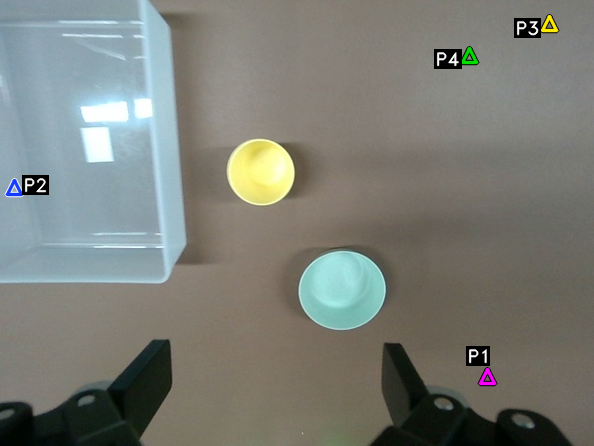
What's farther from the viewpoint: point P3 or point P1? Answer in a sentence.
The more distant is point P1.
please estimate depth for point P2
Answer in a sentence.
It's roughly 48.7 cm from the lens.
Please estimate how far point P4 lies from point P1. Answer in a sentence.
The distance is about 49.2 cm.
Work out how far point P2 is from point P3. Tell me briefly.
Best guess: 73.5 cm.
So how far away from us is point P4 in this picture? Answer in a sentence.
Point P4 sits about 46.0 cm away.
